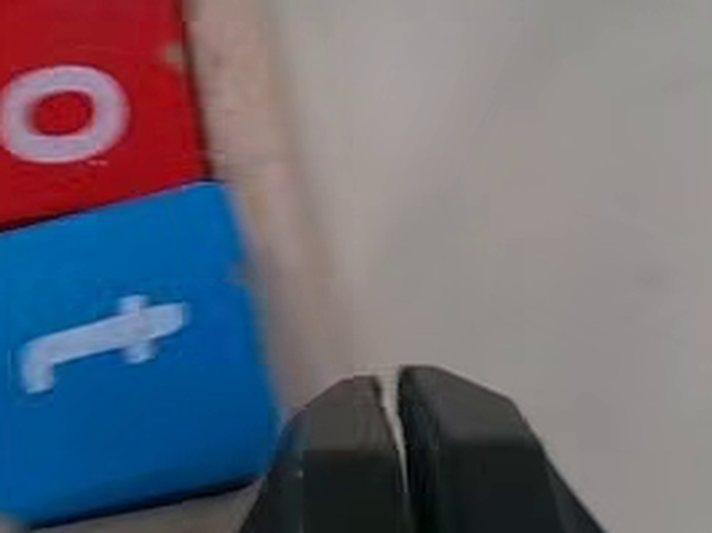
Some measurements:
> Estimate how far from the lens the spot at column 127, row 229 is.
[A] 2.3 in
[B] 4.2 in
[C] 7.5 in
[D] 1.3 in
B
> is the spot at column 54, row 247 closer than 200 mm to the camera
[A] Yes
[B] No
A
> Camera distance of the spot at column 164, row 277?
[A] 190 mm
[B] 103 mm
B
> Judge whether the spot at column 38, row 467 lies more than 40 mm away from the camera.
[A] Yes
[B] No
A
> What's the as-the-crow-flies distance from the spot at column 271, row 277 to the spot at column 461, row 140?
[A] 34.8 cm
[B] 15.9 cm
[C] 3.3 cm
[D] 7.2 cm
C
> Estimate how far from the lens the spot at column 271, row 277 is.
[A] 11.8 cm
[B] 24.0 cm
A
